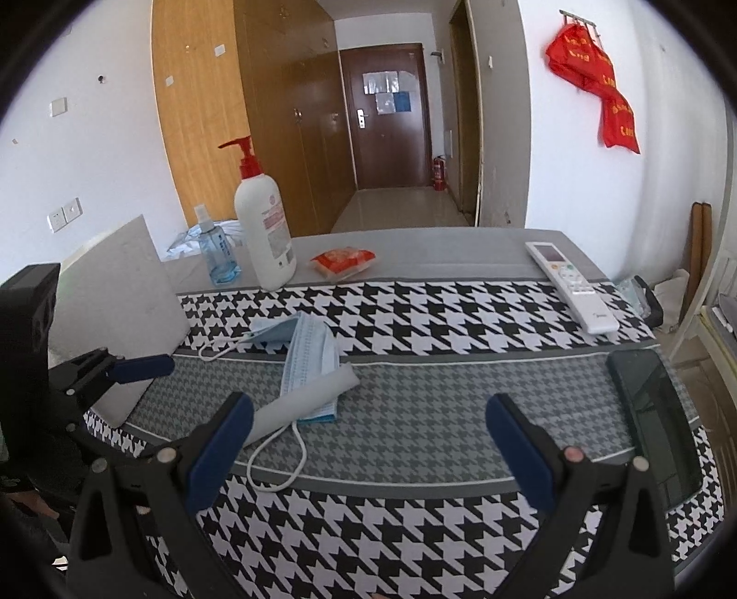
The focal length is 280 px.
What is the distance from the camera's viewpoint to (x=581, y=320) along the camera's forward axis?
228 millimetres

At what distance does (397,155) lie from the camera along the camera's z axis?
3266 millimetres

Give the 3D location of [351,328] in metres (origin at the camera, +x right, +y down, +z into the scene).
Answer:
(-0.018, 0.015, 0.281)

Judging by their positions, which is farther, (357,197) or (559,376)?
(357,197)

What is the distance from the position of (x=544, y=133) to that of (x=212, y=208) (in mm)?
1712

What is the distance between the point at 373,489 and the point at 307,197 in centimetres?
203.2

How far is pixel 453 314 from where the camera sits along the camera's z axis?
11.02 inches

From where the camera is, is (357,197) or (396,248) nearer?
(396,248)

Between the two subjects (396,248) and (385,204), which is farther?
(385,204)

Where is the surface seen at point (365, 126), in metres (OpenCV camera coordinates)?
(-0.051, -2.400, 3.042)

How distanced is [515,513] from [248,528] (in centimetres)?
17.1

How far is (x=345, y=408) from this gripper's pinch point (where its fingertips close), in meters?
0.089

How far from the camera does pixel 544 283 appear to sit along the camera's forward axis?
304mm

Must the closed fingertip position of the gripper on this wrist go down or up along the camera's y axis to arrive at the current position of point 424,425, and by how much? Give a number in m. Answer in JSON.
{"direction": "down", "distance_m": 0.044}

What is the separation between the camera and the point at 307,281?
0.364 m

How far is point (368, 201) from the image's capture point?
3.129 m

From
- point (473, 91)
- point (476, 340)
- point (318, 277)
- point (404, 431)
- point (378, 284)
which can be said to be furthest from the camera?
point (473, 91)

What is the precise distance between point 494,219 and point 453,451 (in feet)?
5.698

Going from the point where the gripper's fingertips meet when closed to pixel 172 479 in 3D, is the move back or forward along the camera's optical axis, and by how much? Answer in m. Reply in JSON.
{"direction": "back", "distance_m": 0.075}

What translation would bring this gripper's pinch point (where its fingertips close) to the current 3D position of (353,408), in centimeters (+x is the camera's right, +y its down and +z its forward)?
(-1.3, 3.6, 7.9)

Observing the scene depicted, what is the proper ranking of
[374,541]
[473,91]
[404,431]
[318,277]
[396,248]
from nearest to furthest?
[374,541] < [404,431] < [318,277] < [396,248] < [473,91]

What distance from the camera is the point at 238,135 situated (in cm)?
108.4

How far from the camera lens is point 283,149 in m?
1.457

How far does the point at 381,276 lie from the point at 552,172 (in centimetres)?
113.9

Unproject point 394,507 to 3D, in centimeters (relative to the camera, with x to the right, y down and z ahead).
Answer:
(1.5, 12.0, 14.4)

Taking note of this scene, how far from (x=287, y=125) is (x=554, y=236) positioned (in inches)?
67.32

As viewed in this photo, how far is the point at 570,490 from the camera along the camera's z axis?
0.157 feet
